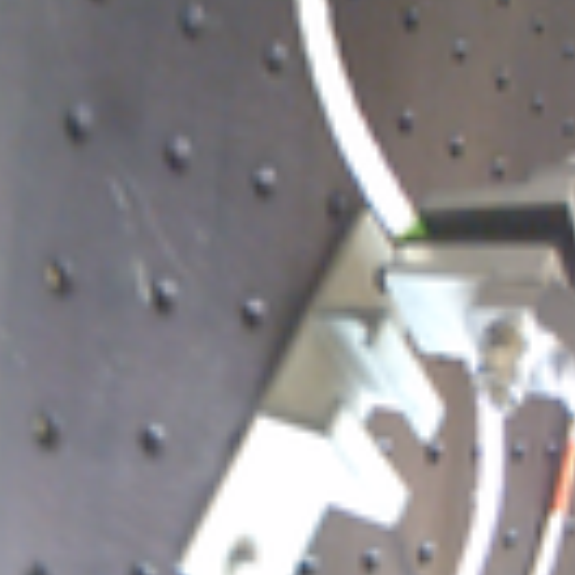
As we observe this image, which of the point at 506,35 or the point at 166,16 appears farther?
the point at 506,35

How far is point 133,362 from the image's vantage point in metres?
0.148

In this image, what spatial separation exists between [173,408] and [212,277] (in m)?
0.025

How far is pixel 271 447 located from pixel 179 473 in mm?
25

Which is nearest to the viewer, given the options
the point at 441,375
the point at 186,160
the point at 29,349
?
the point at 29,349

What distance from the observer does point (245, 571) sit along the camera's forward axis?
16.1cm

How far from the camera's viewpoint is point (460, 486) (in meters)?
0.218

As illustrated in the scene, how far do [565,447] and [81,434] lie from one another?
0.654 feet

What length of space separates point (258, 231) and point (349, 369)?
3.8cm

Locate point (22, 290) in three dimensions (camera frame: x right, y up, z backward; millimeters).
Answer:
(-54, -1, -133)

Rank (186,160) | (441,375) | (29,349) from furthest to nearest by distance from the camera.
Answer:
(441,375)
(186,160)
(29,349)

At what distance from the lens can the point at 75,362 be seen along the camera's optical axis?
0.459 feet

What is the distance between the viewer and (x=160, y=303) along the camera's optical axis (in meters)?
0.152

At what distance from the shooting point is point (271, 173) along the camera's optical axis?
0.560 feet

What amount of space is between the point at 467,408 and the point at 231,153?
106mm

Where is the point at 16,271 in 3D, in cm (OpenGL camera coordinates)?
(-5.5, 0.2, -13.2)

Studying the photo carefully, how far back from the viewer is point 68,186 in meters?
0.139

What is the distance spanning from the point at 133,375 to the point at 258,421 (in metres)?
0.034

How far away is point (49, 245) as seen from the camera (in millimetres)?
136

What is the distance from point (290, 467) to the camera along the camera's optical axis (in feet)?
0.561

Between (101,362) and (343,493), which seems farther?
(343,493)

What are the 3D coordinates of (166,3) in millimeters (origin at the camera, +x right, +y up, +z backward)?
(-28, 49, -152)
